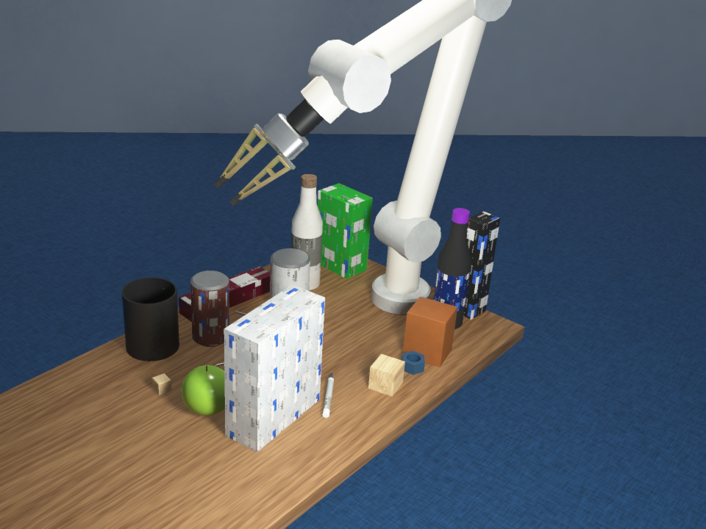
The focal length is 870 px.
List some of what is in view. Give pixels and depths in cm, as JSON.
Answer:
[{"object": "block", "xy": [161, 383], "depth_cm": 140.3}, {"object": "box", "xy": [430, 330], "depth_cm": 150.2}]

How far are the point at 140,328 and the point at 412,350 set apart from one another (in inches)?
18.43

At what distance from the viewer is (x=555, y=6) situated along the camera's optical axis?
4389 mm

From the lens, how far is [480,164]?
14.090ft

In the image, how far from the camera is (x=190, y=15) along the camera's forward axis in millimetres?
4151

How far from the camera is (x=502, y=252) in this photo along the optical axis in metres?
3.471

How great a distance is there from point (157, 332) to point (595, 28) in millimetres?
3642

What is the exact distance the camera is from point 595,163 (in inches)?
173.19

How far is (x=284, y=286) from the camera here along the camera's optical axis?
63.43 inches

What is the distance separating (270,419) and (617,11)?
149.12 inches

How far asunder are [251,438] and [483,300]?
23.10 inches

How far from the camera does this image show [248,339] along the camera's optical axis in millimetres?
1220

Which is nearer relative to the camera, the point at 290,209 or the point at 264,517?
the point at 264,517

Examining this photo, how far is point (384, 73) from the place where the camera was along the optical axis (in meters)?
1.301

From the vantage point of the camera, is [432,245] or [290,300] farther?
[432,245]

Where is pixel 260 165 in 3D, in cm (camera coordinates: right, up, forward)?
(-43.5, 46.6, 410.7)

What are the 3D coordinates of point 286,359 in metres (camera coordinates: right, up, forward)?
(-0.099, -0.141, 1.292)

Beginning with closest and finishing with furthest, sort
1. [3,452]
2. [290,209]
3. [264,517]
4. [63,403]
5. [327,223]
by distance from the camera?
[264,517], [3,452], [63,403], [327,223], [290,209]
